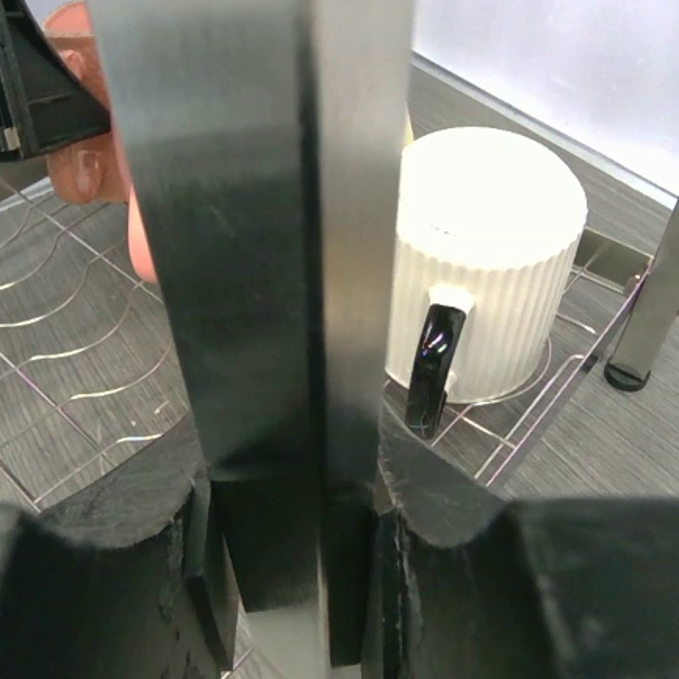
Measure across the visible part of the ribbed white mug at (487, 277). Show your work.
True size ≈ 12.2 cm
Opposite edges: (478, 401), (498, 130)
Size in the image = √((498 − 478)² + (401 − 130)²) = 272 px
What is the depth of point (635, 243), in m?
0.455
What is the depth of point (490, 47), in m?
0.599
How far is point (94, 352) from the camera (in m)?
0.413
